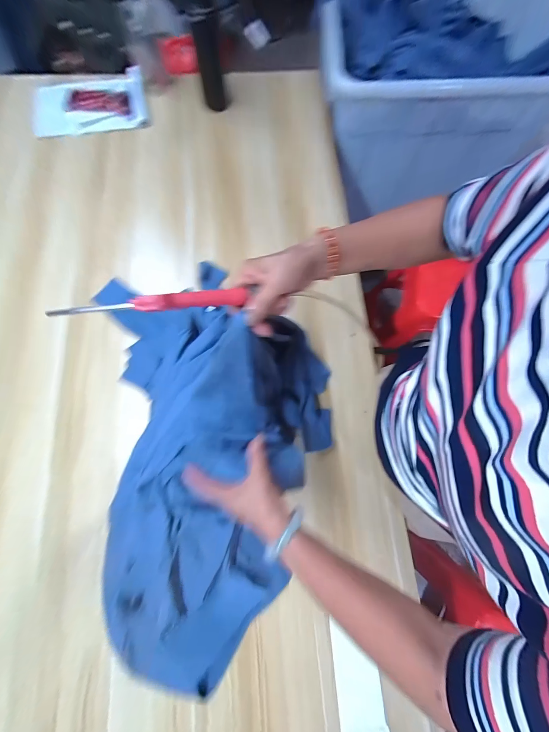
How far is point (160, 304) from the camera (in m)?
0.286
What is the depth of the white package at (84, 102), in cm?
73.4
